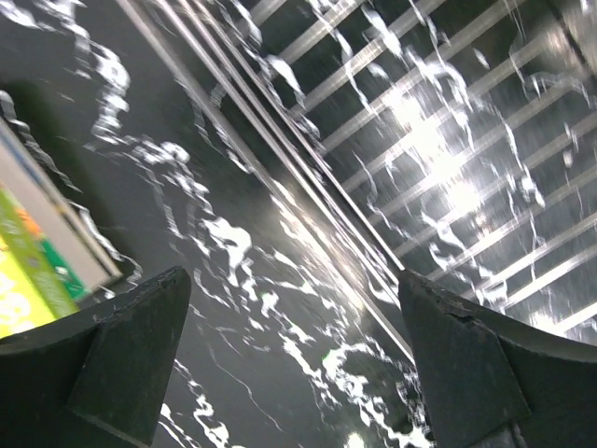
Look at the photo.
1. Are the gripper fingertips closer than 10 centimeters to the green book at (32, 260)? True or false?
False
